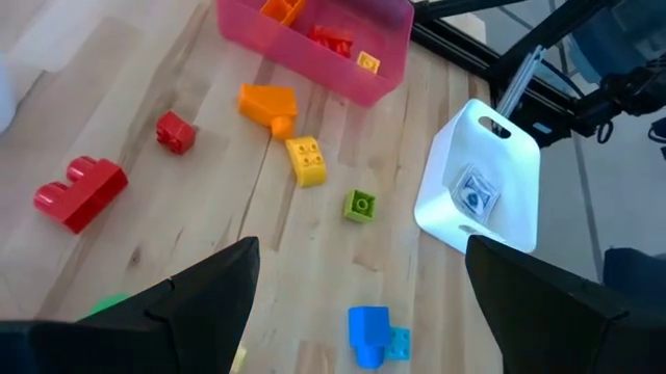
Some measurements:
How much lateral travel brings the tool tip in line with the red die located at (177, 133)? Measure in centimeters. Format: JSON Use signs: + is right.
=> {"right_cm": -16.8}
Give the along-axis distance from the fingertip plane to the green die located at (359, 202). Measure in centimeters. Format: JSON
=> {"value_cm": 28.0}
